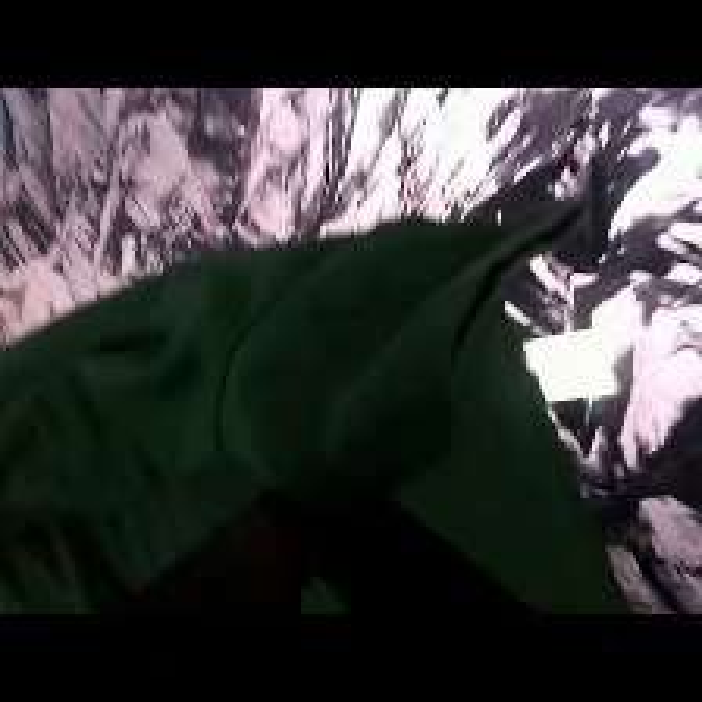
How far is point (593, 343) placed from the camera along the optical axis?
0.962 feet

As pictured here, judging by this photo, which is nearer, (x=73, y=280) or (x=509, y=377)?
(x=509, y=377)

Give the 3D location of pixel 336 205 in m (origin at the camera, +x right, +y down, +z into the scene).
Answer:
(0.015, -0.089, 0.348)

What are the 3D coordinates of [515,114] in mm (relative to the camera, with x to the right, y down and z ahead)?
(86, -113, 297)

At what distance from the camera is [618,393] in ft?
0.954

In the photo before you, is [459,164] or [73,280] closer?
[459,164]

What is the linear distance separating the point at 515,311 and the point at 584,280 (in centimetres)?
3.1

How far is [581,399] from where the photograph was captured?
0.300m

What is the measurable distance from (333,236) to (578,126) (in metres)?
0.119

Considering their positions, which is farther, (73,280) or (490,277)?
(73,280)

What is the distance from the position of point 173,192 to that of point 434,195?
0.511ft

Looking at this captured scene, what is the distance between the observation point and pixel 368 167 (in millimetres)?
336

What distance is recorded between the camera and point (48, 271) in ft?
1.534

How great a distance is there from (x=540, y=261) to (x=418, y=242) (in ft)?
0.187

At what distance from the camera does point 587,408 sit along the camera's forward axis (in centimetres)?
29.9

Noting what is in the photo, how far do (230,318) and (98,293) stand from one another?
11.2cm

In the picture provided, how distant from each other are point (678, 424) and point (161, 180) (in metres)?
0.289

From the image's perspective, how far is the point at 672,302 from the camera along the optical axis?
27.5cm

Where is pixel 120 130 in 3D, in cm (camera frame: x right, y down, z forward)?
(-10.6, -14.9, 41.3)

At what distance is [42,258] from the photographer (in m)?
0.467

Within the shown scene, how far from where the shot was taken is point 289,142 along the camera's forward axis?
35.7 centimetres
